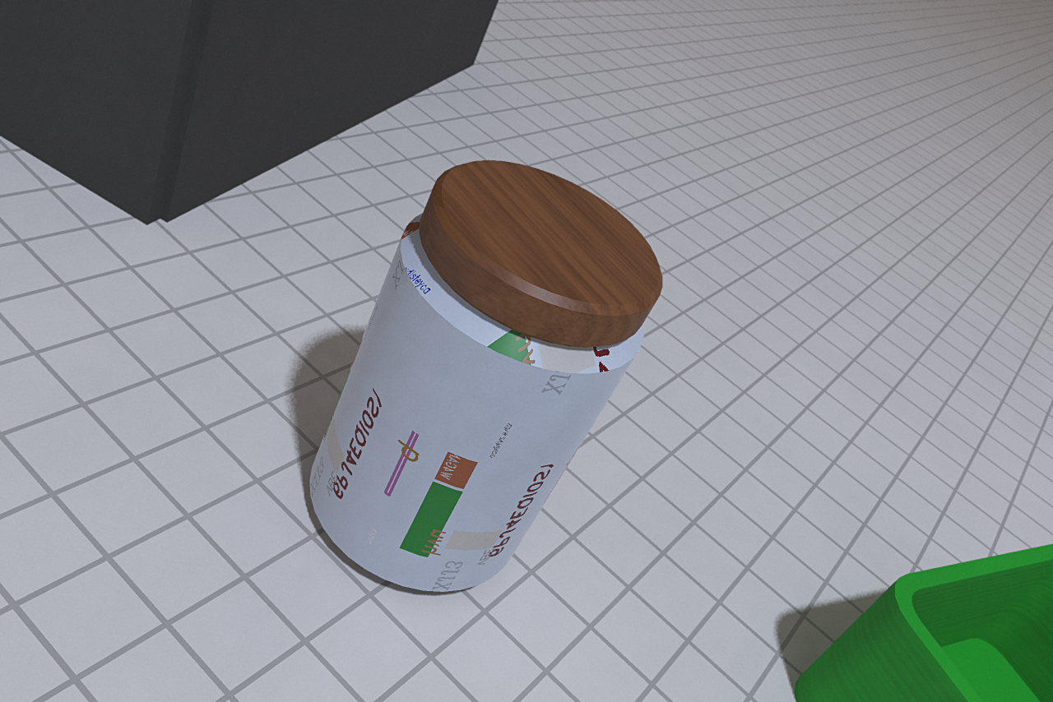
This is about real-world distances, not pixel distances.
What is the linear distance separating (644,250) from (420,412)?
3.18 inches

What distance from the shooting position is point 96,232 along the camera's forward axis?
38.3 centimetres

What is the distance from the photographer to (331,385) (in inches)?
14.55

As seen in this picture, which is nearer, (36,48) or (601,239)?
(601,239)

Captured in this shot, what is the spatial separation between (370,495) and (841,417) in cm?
30.8

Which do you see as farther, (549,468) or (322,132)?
(322,132)

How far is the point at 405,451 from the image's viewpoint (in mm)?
274

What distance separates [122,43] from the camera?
0.361 m

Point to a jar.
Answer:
[480, 372]

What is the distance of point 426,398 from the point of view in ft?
0.860

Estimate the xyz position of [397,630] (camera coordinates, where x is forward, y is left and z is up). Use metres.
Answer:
(0.297, 0.040, -0.088)

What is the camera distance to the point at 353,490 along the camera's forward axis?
0.292 meters

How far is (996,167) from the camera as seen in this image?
3.522 feet

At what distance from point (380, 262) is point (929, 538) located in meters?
0.292

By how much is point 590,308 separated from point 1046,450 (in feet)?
1.488

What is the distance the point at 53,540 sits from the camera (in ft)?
0.899

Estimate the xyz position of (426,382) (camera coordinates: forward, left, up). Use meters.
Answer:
(0.260, 0.027, -0.009)

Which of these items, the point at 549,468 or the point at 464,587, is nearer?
the point at 549,468
